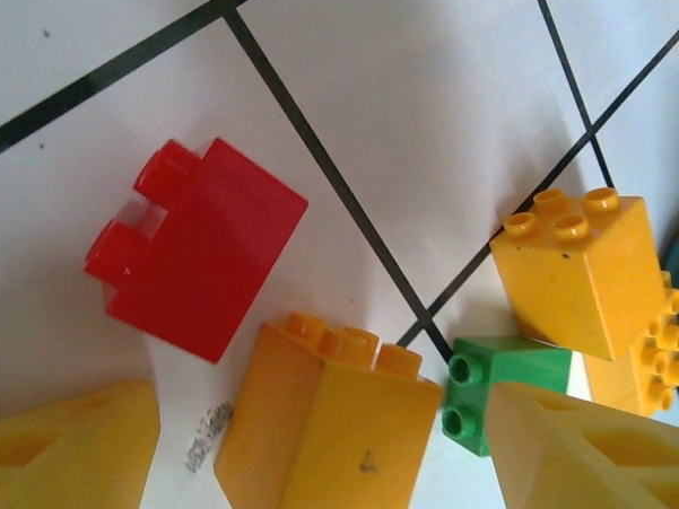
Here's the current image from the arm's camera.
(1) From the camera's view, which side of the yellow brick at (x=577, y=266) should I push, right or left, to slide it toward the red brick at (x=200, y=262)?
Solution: right
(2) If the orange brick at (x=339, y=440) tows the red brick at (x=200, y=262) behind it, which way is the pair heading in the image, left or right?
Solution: right
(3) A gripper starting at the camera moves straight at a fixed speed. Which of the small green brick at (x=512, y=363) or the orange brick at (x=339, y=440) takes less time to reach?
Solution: the orange brick
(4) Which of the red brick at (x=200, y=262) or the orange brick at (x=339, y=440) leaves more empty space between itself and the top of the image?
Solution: the orange brick
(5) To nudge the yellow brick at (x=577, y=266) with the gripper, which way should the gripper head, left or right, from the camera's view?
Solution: right
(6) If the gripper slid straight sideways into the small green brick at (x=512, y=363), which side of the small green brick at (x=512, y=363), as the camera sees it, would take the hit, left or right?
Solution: left
